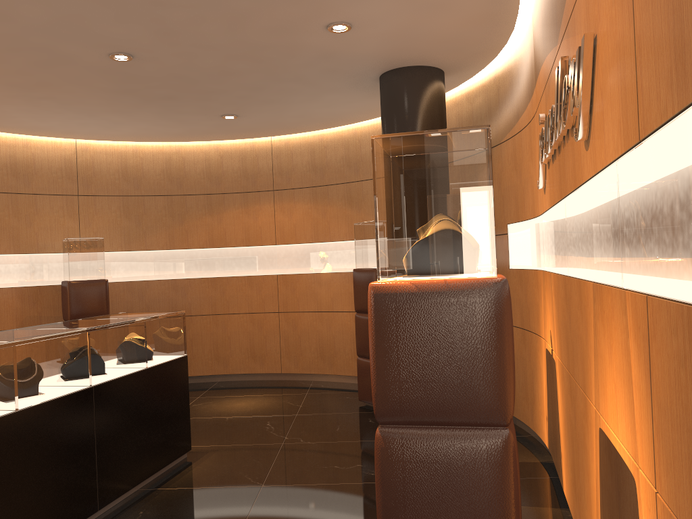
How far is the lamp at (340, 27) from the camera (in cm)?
442.3
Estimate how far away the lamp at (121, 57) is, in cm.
483.0
